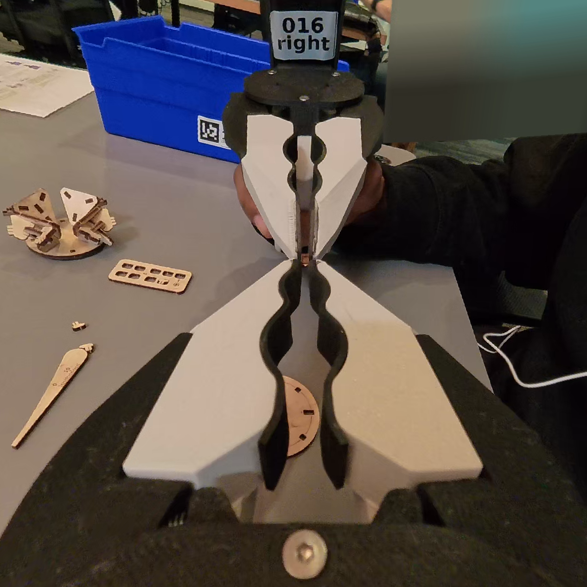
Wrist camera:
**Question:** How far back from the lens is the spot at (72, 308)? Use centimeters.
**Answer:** 24.9 cm

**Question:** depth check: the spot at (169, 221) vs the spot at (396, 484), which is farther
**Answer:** the spot at (169, 221)

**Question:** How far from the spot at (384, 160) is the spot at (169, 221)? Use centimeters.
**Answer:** 36.2 cm

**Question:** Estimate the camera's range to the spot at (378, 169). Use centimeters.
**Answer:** 29.4 cm

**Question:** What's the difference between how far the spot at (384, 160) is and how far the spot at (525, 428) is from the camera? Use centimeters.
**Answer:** 49.6 cm

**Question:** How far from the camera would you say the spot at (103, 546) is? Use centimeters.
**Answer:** 5.5 cm

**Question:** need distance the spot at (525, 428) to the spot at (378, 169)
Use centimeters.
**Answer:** 25.7 cm

